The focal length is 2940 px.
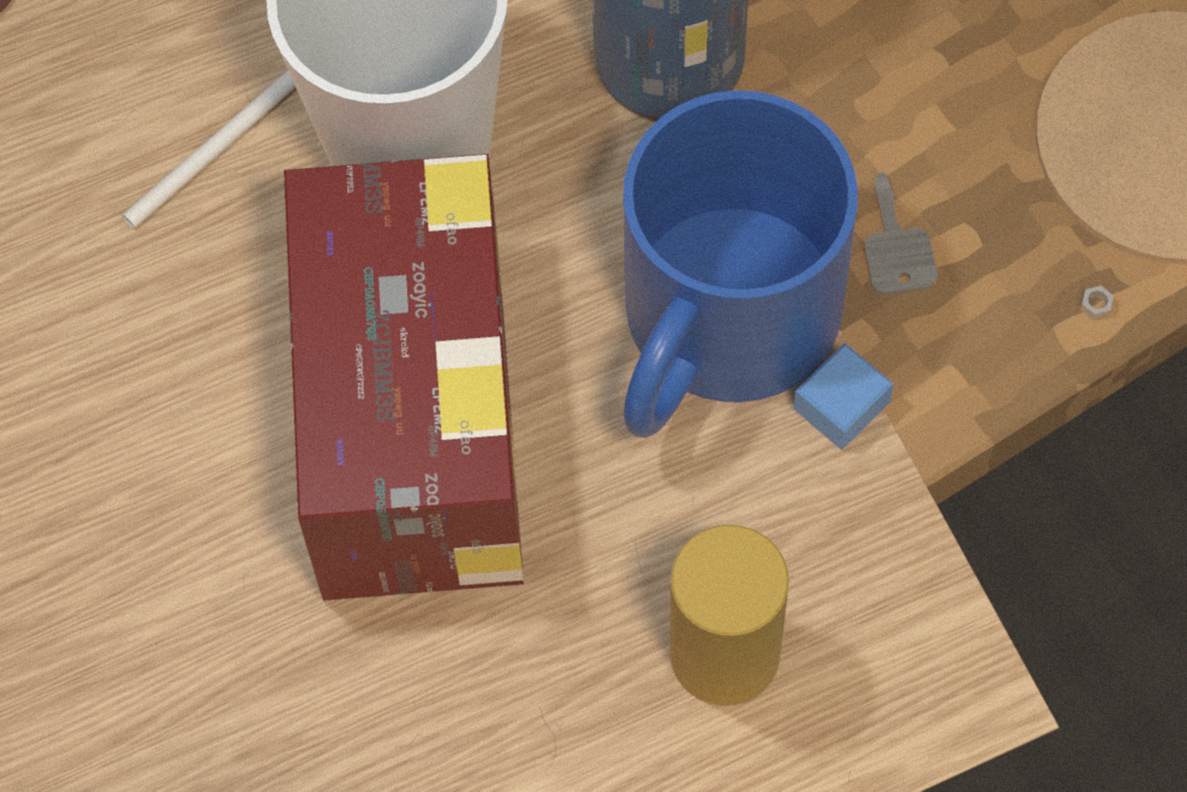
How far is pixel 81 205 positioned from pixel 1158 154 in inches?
14.68

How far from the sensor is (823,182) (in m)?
0.96

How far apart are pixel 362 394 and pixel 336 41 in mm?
142

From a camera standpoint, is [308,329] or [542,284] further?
[542,284]

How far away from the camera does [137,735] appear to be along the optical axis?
93.8 centimetres

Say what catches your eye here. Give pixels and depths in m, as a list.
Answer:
- block (843, 396): 0.963 m
- cup (394, 64): 1.010 m

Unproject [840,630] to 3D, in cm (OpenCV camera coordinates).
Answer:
(8.0, 7.6, 94.8)

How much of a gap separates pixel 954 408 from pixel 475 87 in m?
0.20

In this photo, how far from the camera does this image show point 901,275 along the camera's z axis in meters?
1.00

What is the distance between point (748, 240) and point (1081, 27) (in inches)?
5.81

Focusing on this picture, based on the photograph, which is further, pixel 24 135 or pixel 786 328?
pixel 24 135

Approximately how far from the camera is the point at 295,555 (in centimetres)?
96.2

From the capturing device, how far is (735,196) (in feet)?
3.27

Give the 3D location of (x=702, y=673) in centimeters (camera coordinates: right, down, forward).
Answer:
(3.4, 8.6, 91.4)

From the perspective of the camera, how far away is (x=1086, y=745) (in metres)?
1.63

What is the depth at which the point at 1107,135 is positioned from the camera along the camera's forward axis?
1017 mm

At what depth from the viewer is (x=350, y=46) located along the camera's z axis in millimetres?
991

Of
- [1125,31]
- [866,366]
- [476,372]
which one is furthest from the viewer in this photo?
[1125,31]
